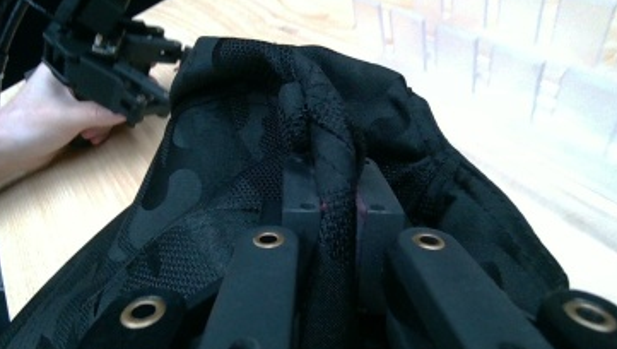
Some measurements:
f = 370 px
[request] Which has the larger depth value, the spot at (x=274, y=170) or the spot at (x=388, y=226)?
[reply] The spot at (x=274, y=170).
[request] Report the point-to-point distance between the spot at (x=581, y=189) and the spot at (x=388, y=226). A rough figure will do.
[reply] About 19 centimetres.
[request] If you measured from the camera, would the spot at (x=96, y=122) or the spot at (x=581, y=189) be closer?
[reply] The spot at (x=581, y=189).
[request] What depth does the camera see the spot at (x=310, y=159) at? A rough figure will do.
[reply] About 10 centimetres.
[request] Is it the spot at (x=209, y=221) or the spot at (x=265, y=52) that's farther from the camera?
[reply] The spot at (x=265, y=52).
